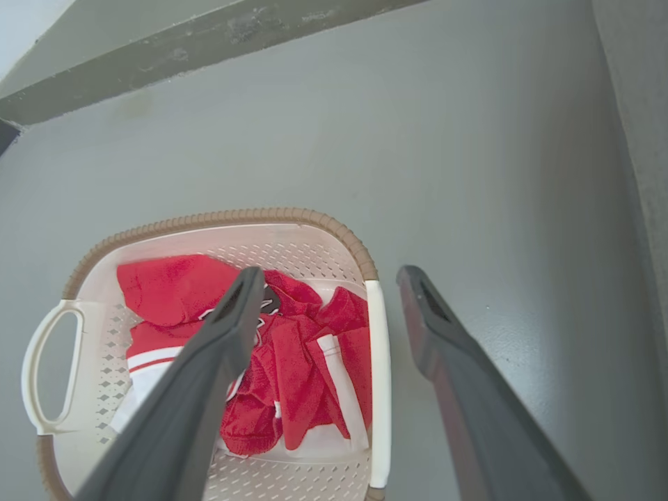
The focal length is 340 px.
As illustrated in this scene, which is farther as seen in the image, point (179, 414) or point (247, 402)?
point (247, 402)

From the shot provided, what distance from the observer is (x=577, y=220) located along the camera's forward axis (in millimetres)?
307

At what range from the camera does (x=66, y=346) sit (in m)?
0.460

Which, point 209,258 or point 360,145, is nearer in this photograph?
point 209,258

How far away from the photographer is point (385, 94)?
0.406 metres

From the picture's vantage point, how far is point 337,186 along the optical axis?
39.3 cm

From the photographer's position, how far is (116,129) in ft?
1.818

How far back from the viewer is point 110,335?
1.034 feet

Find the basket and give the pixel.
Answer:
(318, 240)

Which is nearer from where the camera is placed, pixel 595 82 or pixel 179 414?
pixel 179 414

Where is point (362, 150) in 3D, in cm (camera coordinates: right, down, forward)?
(3.3, -11.5, 39.6)

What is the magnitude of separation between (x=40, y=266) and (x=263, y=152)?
426 mm

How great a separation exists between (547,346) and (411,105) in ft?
0.921

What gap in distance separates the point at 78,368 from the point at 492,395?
34.6 centimetres

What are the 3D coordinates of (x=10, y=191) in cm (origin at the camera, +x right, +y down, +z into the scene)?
(-62.6, -11.6, 61.4)

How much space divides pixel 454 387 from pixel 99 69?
2.236 feet

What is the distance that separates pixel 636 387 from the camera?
26.0 centimetres

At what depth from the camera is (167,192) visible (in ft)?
1.570
